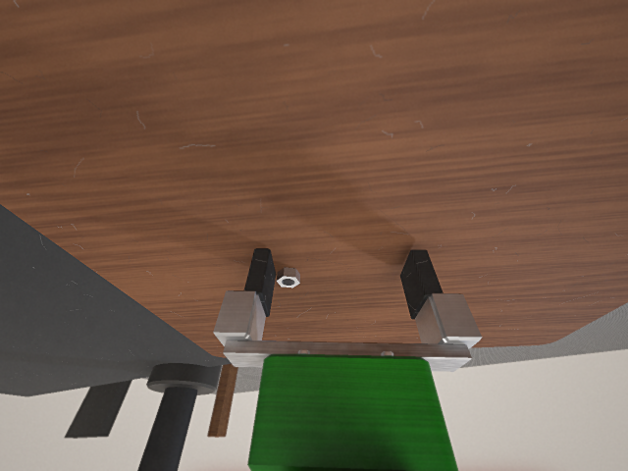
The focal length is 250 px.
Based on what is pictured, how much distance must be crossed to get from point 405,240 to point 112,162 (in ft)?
0.46

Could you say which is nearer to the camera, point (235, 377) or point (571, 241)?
point (571, 241)

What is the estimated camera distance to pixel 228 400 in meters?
1.21

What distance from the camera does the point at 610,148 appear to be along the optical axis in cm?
9.4

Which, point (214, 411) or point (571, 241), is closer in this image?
point (571, 241)

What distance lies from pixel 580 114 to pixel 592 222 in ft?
0.24

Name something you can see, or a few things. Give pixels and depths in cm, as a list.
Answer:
- nut (288, 274): 15.0 cm

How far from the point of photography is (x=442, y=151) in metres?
0.10

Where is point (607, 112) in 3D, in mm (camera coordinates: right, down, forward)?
(101, -42, 84)

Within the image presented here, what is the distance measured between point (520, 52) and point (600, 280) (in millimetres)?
184

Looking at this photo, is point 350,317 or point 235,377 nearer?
point 350,317

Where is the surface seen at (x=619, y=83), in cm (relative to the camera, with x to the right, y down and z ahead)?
(9.7, -4.8, 7.8)

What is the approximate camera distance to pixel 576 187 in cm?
10.8

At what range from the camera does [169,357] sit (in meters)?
0.30

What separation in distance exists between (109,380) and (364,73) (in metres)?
0.54

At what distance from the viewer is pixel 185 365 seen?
320mm

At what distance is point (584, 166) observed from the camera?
0.10 meters

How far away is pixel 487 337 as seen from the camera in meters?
0.25
